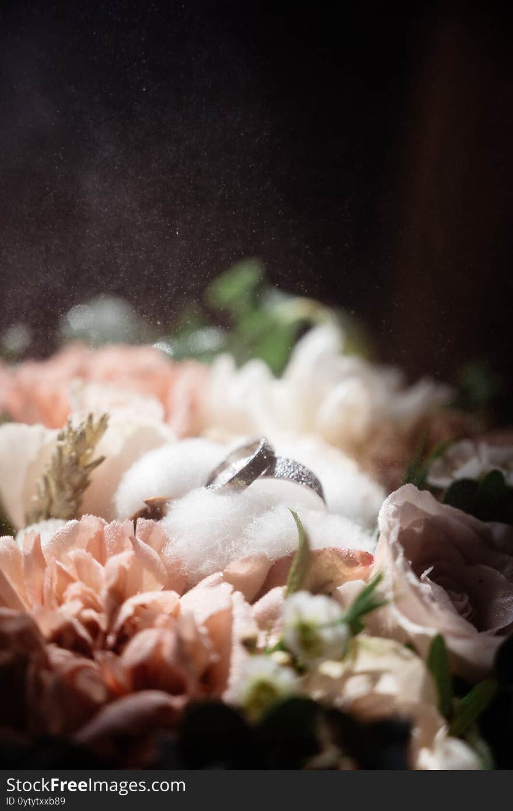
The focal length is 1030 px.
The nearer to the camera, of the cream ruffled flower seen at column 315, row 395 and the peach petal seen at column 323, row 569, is the peach petal.
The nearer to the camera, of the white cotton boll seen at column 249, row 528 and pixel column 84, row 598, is pixel column 84, row 598.
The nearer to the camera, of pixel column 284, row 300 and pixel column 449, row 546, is pixel column 449, row 546.
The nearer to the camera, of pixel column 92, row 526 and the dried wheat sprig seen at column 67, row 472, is pixel column 92, row 526.
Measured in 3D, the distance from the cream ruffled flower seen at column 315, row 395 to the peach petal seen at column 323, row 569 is three inches.
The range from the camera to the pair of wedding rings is ten inches.
